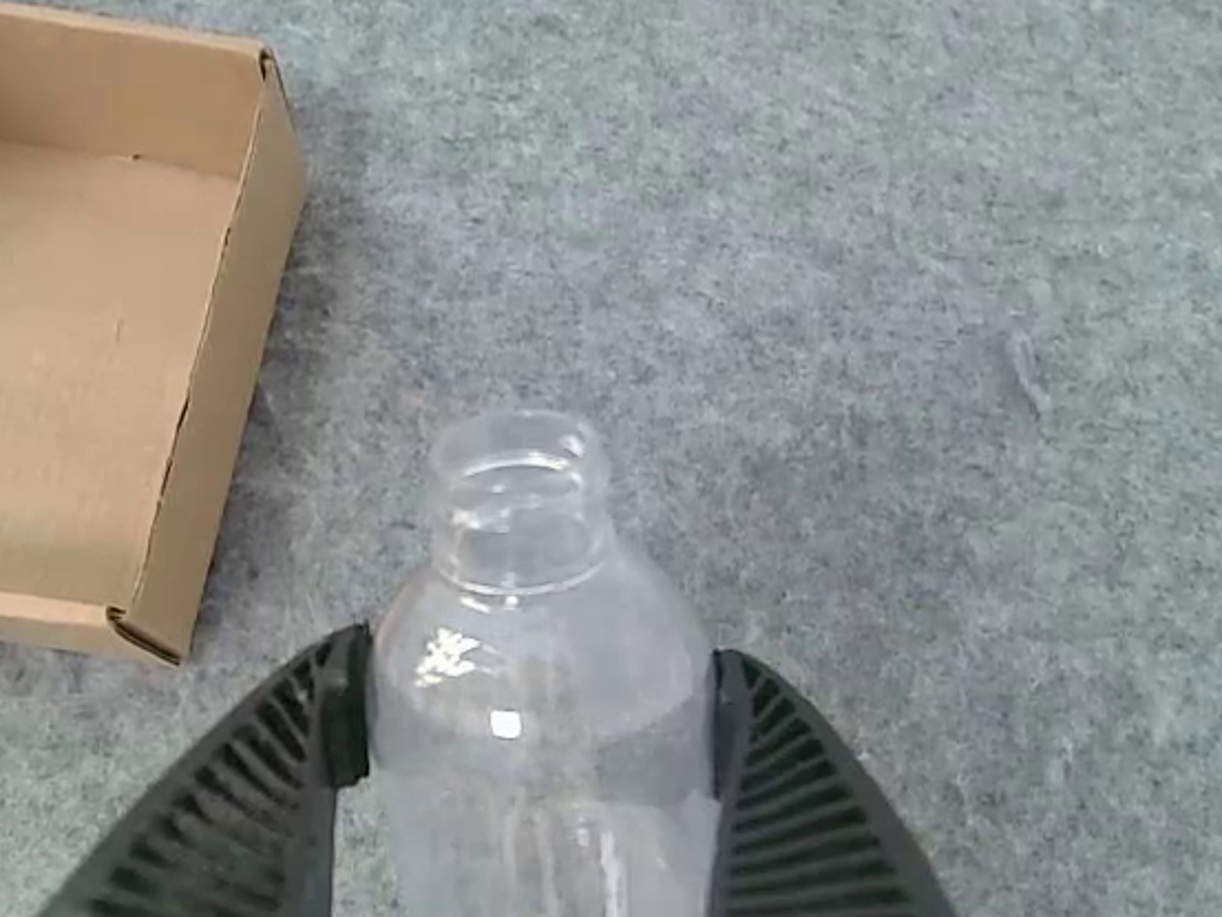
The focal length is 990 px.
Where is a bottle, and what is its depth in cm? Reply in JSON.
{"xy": [542, 699], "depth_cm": 12.5}
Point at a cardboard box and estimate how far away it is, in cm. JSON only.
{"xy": [20, 482], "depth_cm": 27.5}
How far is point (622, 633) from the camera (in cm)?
12.9
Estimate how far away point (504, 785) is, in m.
0.13
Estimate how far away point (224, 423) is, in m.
0.26
